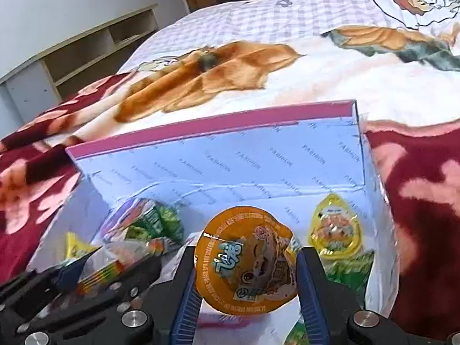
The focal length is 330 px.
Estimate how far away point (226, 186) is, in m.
0.292
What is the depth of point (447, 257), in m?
0.174
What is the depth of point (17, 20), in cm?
133.0
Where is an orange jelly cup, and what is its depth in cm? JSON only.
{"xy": [247, 267], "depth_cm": 10.6}
